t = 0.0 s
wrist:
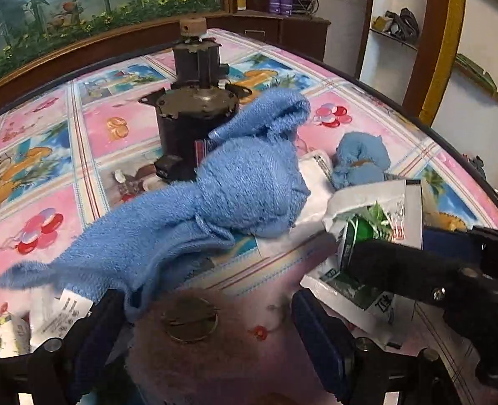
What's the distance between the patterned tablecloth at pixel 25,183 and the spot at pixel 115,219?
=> 16 cm
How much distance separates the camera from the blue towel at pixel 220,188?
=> 12 cm
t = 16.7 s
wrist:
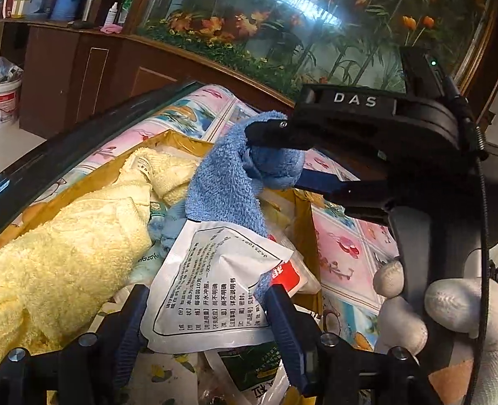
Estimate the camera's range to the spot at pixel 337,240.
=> 36 cm
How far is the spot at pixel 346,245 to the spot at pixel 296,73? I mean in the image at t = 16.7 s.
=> 117 cm
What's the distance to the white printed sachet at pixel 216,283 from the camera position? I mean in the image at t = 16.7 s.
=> 11 cm
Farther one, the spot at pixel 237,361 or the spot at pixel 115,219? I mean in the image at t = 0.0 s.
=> The spot at pixel 115,219
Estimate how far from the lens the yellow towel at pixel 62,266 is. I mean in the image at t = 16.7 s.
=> 9 cm
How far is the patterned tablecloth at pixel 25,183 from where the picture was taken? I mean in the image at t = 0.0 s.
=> 18 cm
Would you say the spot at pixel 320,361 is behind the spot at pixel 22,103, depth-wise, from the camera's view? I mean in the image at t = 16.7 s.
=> Nope
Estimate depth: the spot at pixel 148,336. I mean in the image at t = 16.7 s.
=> 9 cm
